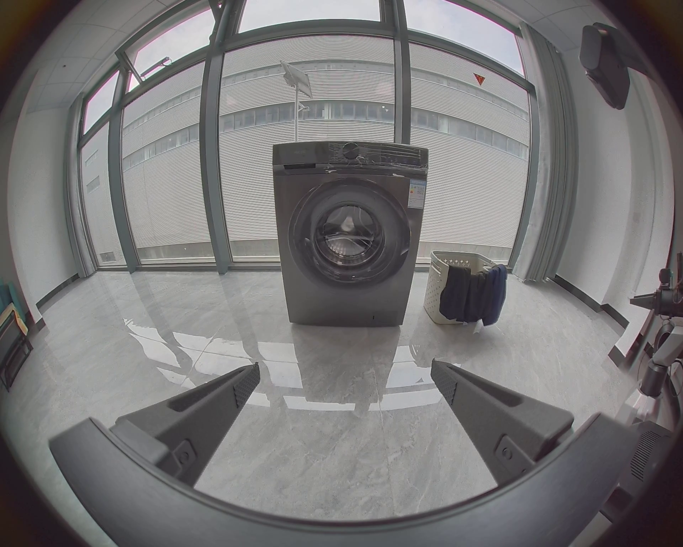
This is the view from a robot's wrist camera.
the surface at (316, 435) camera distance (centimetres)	46.3
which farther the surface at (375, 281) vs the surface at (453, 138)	surface at (453, 138)
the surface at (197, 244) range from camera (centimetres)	150.1
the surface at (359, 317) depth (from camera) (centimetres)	89.8
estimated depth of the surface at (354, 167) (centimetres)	60.5
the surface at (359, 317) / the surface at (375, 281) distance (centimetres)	21.2
